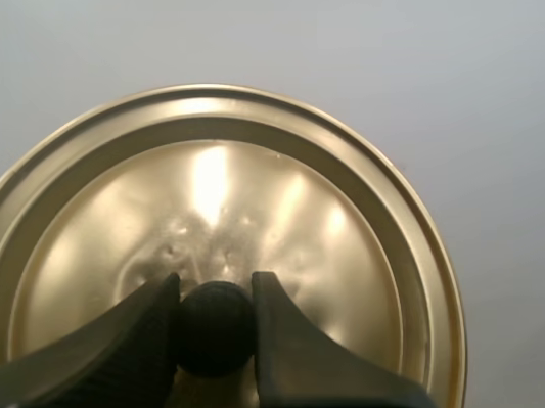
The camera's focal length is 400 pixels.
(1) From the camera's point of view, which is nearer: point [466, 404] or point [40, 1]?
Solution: Point [40, 1]
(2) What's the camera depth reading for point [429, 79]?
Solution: 406 mm
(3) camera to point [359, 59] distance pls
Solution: 397 mm
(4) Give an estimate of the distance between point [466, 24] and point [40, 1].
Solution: 427 mm
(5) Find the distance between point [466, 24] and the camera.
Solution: 403 mm
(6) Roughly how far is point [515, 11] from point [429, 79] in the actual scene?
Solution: 114 mm
